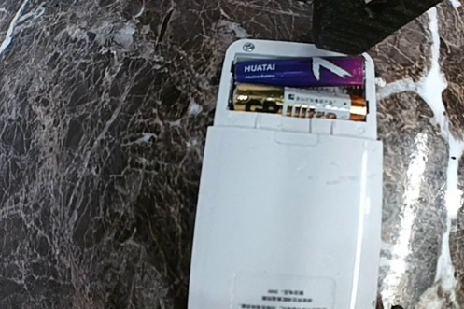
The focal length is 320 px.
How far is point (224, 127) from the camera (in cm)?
9.6
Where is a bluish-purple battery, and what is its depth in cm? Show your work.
Position in the image: (330, 71)
Endpoints: (234, 74), (364, 71)
Span in the image = √((364 - 234)² + (74 - 71)²) = 130 px
Actual span ≈ 4.3 cm
Distance from the camera = focal length · actual span / span in the image = 320 · 4.3 / 130 = 10.6 cm
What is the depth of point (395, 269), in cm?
10.1
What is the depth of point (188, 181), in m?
0.108
